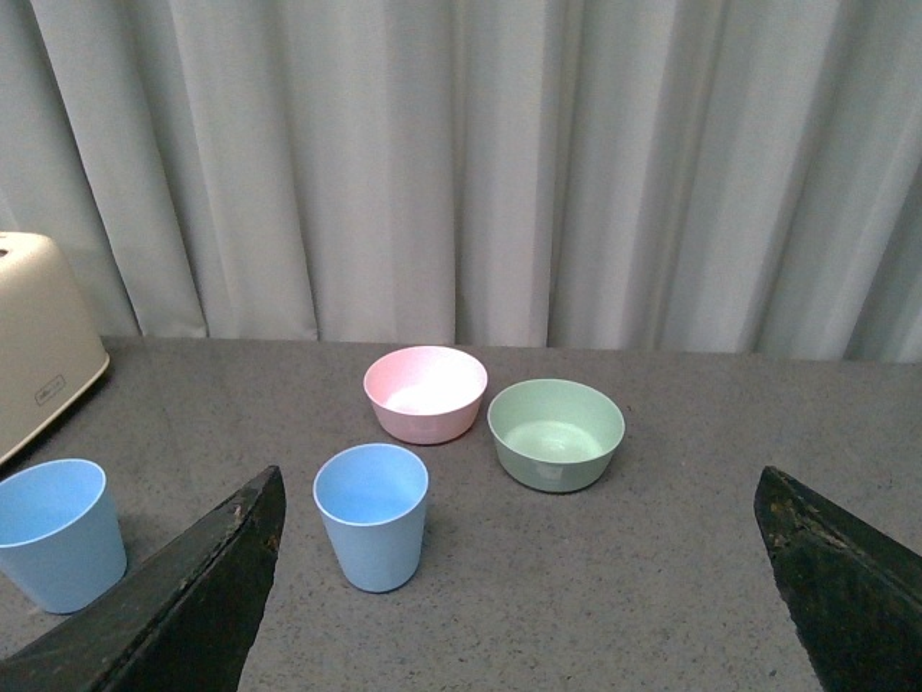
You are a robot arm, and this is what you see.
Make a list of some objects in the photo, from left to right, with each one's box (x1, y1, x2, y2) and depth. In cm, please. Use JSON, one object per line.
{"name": "blue plastic cup", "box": [0, 458, 127, 614], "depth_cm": 35.8}
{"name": "cream toaster", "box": [0, 232, 109, 464], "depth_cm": 54.5}
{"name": "gray curtain", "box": [0, 0, 922, 362], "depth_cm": 64.1}
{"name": "blue plastic cup", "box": [314, 444, 428, 593], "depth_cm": 42.1}
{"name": "pink plastic bowl", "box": [364, 346, 487, 444], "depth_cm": 60.6}
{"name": "green plastic bowl", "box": [487, 379, 625, 493], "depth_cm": 54.9}

